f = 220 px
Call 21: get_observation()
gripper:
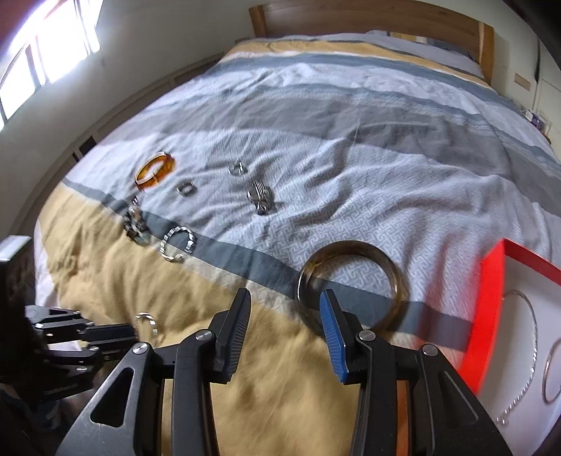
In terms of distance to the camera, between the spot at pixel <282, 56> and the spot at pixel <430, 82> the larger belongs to the spot at pixel <282, 56>.
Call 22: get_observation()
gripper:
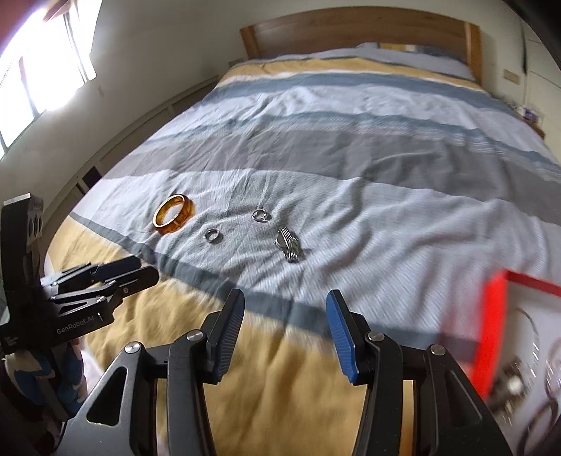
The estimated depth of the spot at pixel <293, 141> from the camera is 38 centimeters.
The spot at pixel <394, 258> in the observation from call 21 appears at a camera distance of 15 centimeters.
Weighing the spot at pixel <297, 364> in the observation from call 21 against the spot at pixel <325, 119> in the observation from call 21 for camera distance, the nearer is the spot at pixel <297, 364> in the observation from call 21.
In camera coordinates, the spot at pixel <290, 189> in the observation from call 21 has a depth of 22 centimeters.
